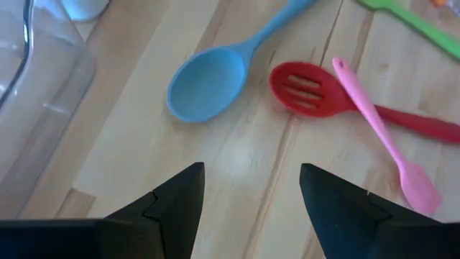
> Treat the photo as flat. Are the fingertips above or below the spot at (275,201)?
The fingertips appear above the spot at (275,201) in the photo.
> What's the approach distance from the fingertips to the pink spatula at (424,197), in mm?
Roughly 118 millimetres.
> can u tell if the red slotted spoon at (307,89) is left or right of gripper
It's right for the red slotted spoon at (307,89).
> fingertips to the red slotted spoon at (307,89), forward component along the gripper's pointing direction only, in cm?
Still 14.4 centimetres.
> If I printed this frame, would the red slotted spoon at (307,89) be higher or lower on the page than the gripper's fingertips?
In the frame, the red slotted spoon at (307,89) appears higher than the gripper's fingertips.
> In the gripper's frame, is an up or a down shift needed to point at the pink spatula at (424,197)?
It's down.
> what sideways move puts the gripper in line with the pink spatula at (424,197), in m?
0.201 metres to the right or so.
